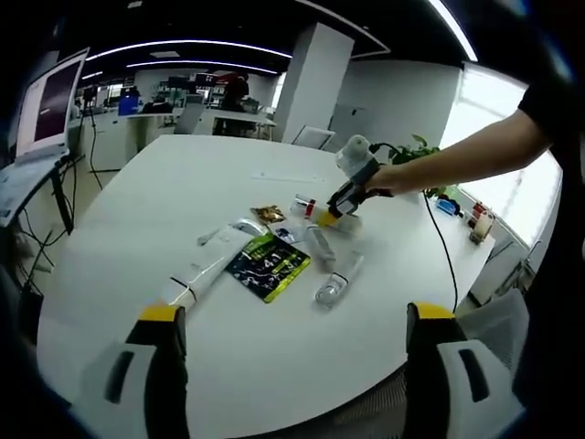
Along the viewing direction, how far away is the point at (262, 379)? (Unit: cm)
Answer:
The camera is 14.9 centimeters from the point at (262, 379).
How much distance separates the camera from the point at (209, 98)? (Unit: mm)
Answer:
3925 millimeters or so.
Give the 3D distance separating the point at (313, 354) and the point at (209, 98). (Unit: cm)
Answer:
547.1 centimeters or so.
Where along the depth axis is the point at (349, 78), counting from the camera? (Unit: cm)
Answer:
The depth is 318.7 centimeters.
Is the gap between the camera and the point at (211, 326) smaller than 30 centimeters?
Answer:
Yes.
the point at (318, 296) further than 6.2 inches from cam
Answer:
Yes.
